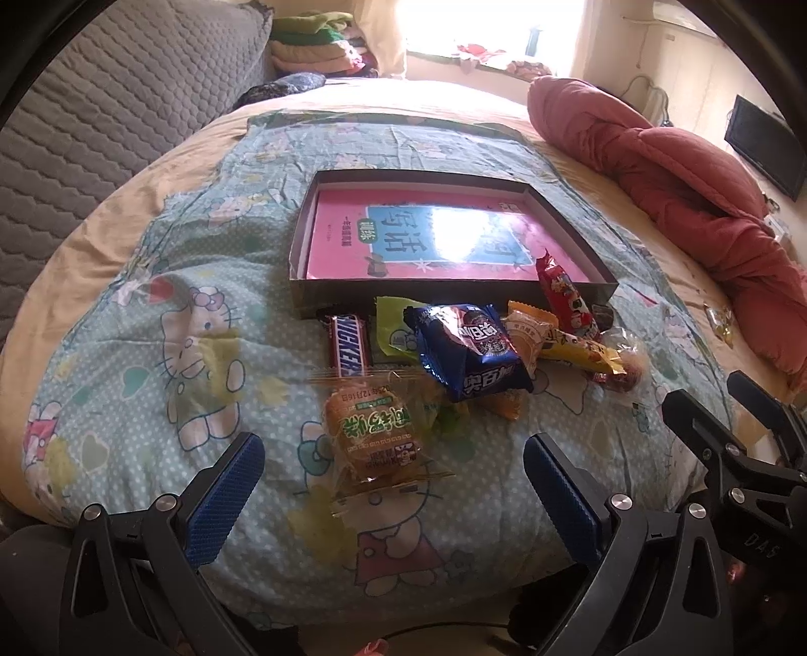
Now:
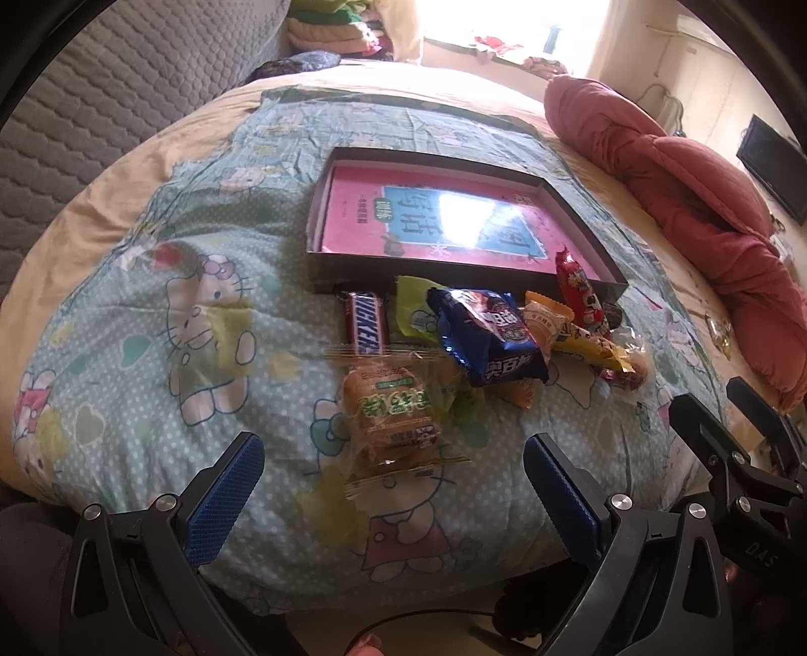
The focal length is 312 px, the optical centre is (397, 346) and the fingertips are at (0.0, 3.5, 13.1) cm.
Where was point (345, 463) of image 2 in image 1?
[331, 482]
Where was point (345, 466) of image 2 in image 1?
[331, 484]
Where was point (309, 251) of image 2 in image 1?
[293, 278]
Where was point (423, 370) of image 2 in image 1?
[403, 388]
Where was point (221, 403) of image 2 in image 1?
[215, 429]
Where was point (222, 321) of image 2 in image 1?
[212, 351]
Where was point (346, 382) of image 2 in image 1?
[328, 405]
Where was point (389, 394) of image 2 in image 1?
[368, 414]
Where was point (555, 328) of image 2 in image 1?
[539, 336]
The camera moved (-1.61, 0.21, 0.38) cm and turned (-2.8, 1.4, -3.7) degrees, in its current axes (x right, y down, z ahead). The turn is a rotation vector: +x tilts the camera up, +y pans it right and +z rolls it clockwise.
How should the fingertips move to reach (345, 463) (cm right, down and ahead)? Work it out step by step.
Match in image 1: (331, 482)
Lens distortion: too large to triangulate
Estimated depth ≈ 14.9 cm
Right of the camera ≈ -2.6 cm
Down from the camera ≈ 6.0 cm
From the fingertips = (right, down, depth) − fingertips = (-2.6, 6.0, 14.9) − (0.0, 3.5, 13.1) = (-2.6, 2.5, 1.8) cm
Between the fingers? no
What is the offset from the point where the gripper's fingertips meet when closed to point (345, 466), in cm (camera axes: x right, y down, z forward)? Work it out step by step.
Match in image 1: (331, 484)
Lens distortion: too large to triangulate
Estimated depth ≈ 14.9 cm
Right of the camera ≈ -2.6 cm
Down from the camera ≈ 6.1 cm
From the fingertips = (right, down, depth) − fingertips = (-2.6, 6.1, 14.9) − (0.0, 3.5, 13.1) = (-2.6, 2.6, 1.8) cm
Between the fingers? no
